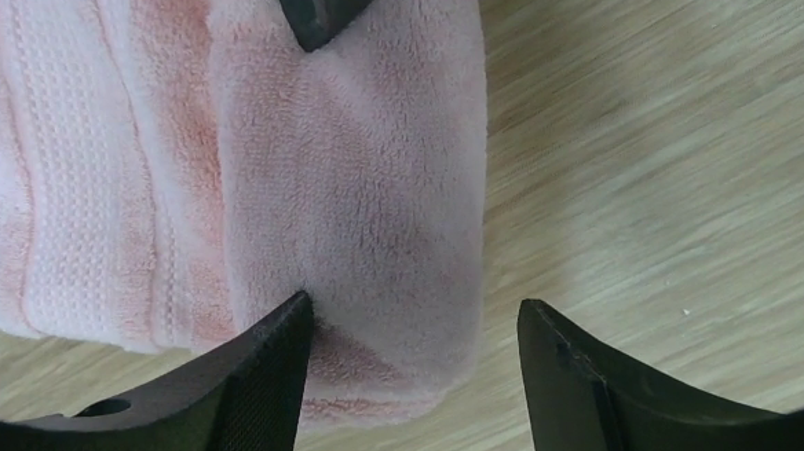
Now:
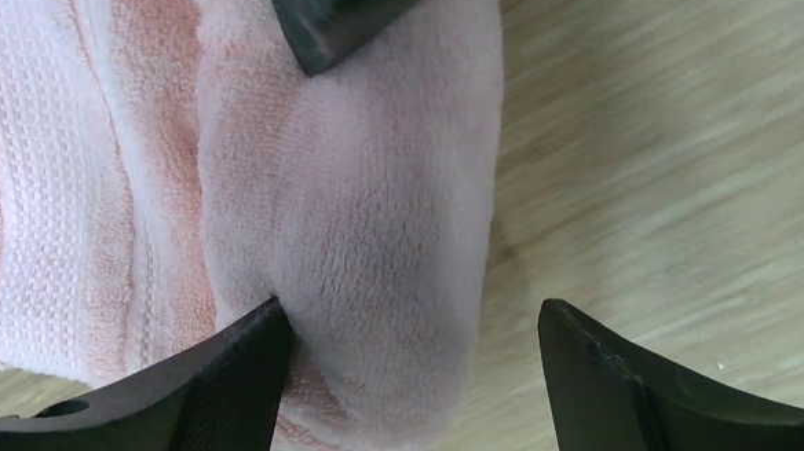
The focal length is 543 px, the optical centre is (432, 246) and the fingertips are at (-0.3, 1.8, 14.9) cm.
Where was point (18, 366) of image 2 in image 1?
[53, 333]
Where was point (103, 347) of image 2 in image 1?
[132, 310]
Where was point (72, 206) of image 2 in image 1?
[97, 185]
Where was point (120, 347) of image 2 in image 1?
[147, 309]
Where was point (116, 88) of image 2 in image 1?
[135, 73]
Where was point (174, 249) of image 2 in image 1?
[186, 221]
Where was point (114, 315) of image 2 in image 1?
[142, 281]
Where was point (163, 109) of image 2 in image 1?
[175, 91]
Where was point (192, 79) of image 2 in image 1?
[202, 63]
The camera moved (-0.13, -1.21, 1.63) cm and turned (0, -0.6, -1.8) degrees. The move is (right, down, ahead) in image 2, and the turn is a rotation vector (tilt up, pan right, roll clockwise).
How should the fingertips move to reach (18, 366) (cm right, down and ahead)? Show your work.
In image 1: (53, 333)
Lens distortion: small
With the camera's turn undone = (53, 333) rotated by (0, 0.6, 1.8) degrees = (59, 321)
Shift in y = 321 - 366 = -45 px
Pixels from centre = 321 - 246 = 75 px
Depth = (focal length * move down - pixels from centre * move ahead) / shift = (543 * (-1.21) - 75 * 1.63) / (-45) = (-657.03 - 122.25) / (-45) = -779.28 / (-45) = 17.3 cm
Right of the camera ~ -13.4 cm
Down from the camera ~ 3.9 cm
Offset = (right, down, depth) - fingertips = (-13.4, 3.9, 17.3) - (-0.3, 1.8, 14.9) = (-13.1, 2.1, 2.4) cm
Would closing now pinch that exact spot? no
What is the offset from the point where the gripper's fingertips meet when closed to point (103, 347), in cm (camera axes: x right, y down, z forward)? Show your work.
In image 1: (132, 310)
Lens distortion: small
With the camera's turn undone = (132, 310) rotated by (0, 0.6, 1.8) degrees = (138, 300)
Shift in y = 300 - 347 = -47 px
Pixels from centre = 300 - 246 = 54 px
Depth = (focal length * move down - pixels from centre * move ahead) / shift = (543 * (-1.21) - 54 * 1.63) / (-47) = (-657.03 - 88.02) / (-47) = -745.05 / (-47) = 15.9 cm
Right of the camera = (x - centre x) * depth / focal length = (103 - 432) * 15.9 / 543 = -9.6 cm
Down from the camera = (y - centre y) * depth / focal length = (347 - 246) * 15.9 / 543 = 3.0 cm
Offset = (right, down, depth) - fingertips = (-9.6, 3.0, 15.9) - (-0.3, 1.8, 14.9) = (-9.3, 1.2, 1.0) cm
Would closing now pinch that exact spot? no
